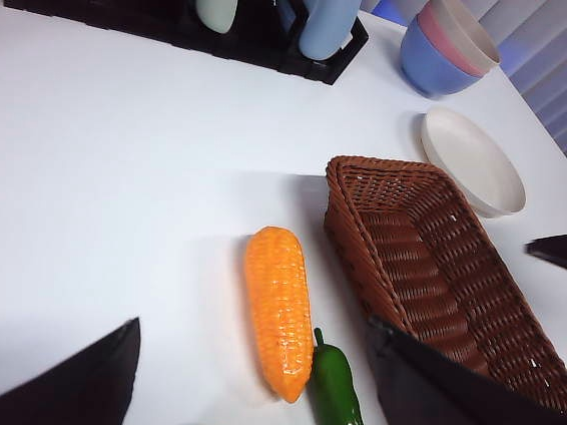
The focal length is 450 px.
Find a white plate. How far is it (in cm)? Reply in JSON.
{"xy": [472, 160], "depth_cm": 68.8}
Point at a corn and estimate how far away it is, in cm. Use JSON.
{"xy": [279, 310], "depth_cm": 32.0}
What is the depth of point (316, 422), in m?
0.34
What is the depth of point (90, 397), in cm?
9.8
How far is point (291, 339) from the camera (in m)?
0.31
